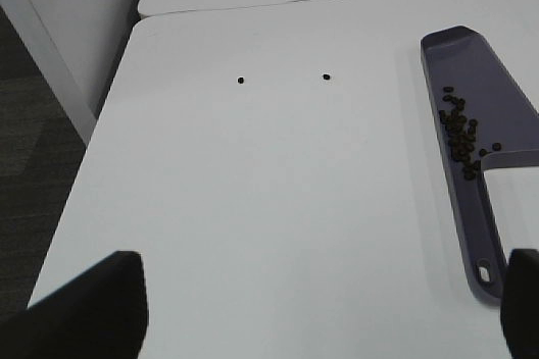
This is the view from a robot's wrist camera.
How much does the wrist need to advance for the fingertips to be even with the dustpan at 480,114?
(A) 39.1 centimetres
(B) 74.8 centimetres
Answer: A
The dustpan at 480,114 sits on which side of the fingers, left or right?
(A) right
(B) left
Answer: A
